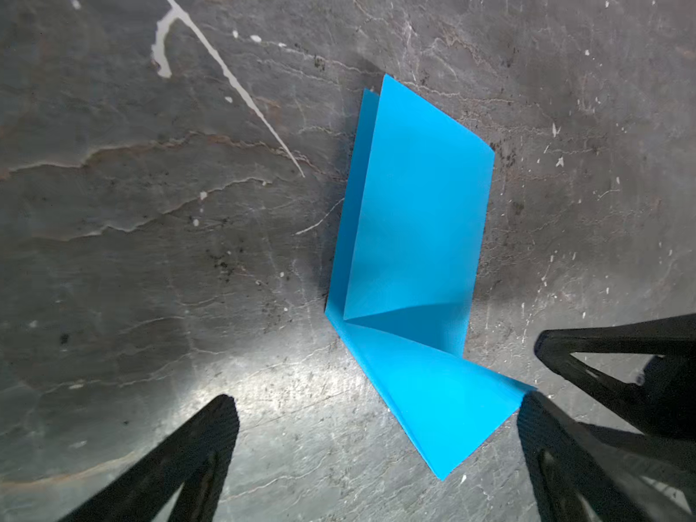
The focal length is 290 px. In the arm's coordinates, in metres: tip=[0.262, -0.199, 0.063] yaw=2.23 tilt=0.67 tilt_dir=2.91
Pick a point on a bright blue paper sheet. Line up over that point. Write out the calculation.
Bright blue paper sheet: pixel (421, 164)
Where the gripper would land: (317, 356)
Gap right in the picture: about 0.046 m
Gap up in the picture: about 0.086 m
Picture right, in the arm's axes = (cos(yaw), sin(yaw)) = (cos(2.23), sin(2.23)) = (-0.612, 0.790)
Picture up, in the arm's axes = (-sin(yaw), cos(yaw)) = (-0.790, -0.612)
Move = gap right * picture right + gap up * picture up = 0.046 * (-0.612, 0.790) + 0.086 * (-0.790, -0.612) = (-0.096, -0.016) m
New position = tip + move = (0.262, -0.199) + (-0.096, -0.016) = (0.166, -0.215) m
Distance to move = sqrt((-0.096)^2 + (-0.016)^2) = 0.097 m
Lined up before the move (within 0.02 m)? 0.097 >= 0.02, so no
